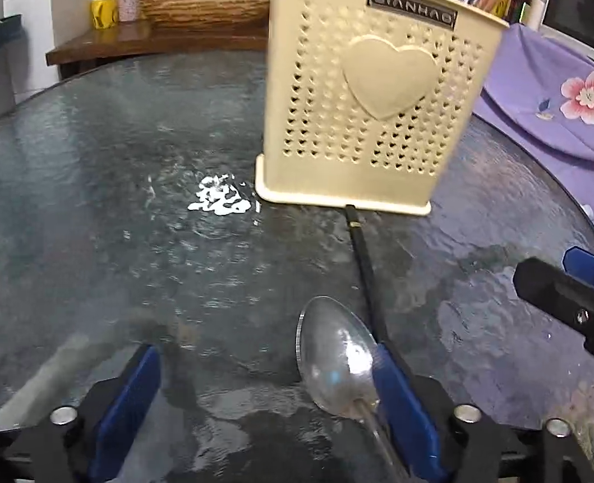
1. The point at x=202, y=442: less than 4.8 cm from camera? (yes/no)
No
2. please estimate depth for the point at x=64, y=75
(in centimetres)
~69.2 cm
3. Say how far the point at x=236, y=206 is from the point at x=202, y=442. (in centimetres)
~15.2 cm
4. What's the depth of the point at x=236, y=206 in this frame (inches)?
~9.0 in
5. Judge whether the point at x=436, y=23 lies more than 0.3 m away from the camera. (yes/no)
No
